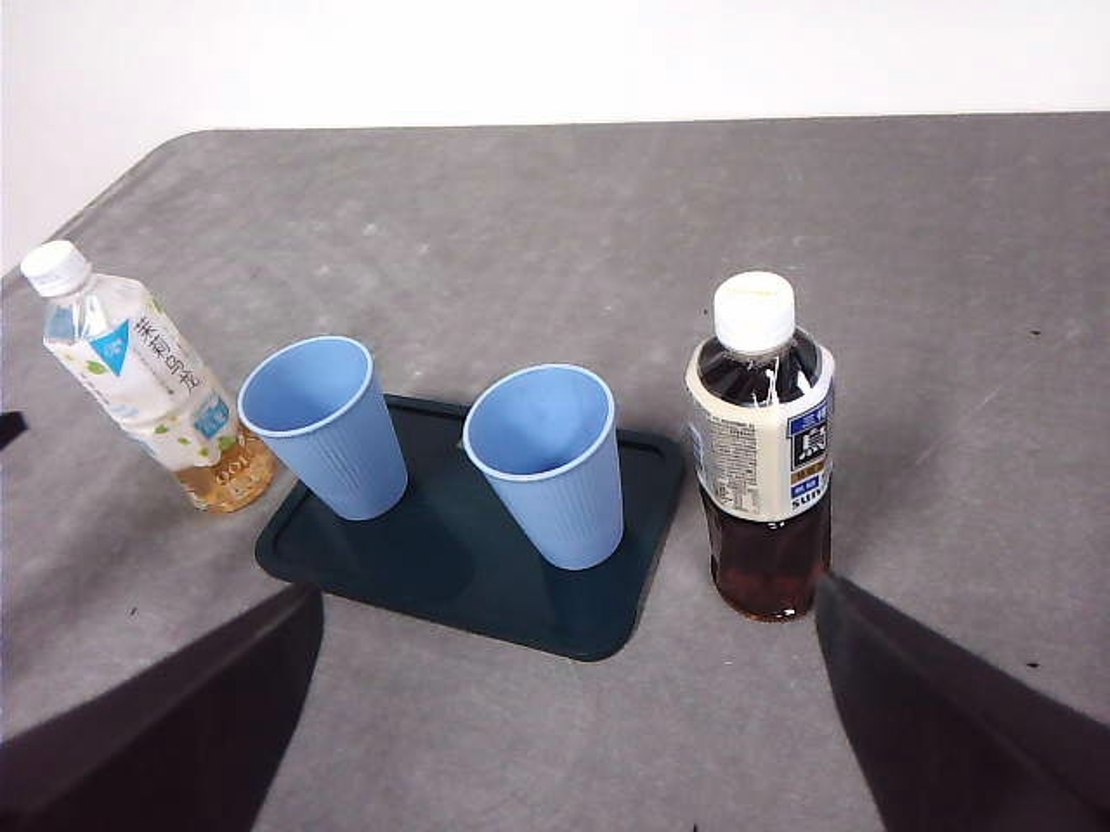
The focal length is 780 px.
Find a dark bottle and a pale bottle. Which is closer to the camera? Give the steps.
Dark bottle: pixel (765, 451), depth ≈ 32.3 cm
Pale bottle: pixel (148, 390), depth ≈ 48.3 cm
Compare the depths: 32.3 < 48.3
Closer to the camera: dark bottle
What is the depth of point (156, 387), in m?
0.485
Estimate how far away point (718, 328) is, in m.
0.306
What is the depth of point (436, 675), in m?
0.449
